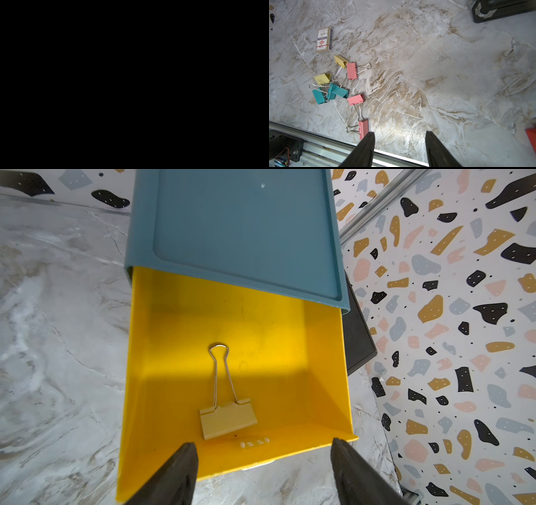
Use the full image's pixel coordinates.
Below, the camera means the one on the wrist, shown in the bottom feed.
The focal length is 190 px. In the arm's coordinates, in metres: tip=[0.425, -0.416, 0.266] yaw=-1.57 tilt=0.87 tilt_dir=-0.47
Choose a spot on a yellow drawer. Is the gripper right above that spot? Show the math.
Yellow drawer: pixel (290, 343)
Spot straight below the gripper: (222, 430)
Error right in the image ~ 0.074 m
Error up in the image ~ 0.081 m
Image right, in the arm's axes = (cos(yaw), sin(yaw)) = (cos(-1.57), sin(-1.57)) = (0.001, -1.000)
Image up, in the arm's axes = (-sin(yaw), cos(yaw)) = (1.000, 0.001)
Move = error right * image right + error up * image up = 0.074 * (0.001, -1.000) + 0.081 * (1.000, 0.001) = (0.081, -0.074) m
Target = tip + move = (0.425, -0.416) + (0.081, -0.074) = (0.506, -0.490) m
Length of the move = sqrt(0.081**2 + (-0.074)**2) = 0.110 m
Lined up (within 0.02 m)? 0.110 >= 0.02, so no
